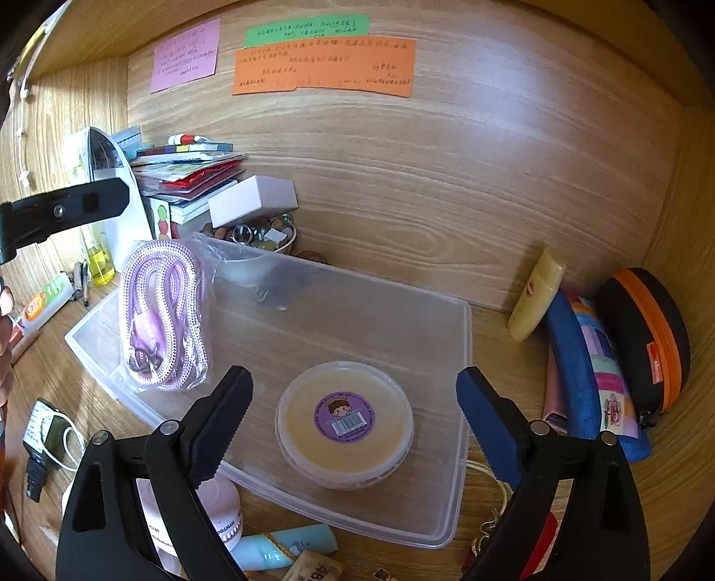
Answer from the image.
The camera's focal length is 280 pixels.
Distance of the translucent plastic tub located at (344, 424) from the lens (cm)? Maybe 12.3 cm.
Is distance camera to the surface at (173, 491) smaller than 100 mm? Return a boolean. true
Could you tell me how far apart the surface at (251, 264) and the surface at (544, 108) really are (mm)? That's roughly 318 mm.
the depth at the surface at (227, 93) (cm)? Roughly 24.5 cm.
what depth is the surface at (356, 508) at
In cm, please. Roughly 13.9 cm from the viewpoint.
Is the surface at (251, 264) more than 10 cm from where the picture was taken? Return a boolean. true
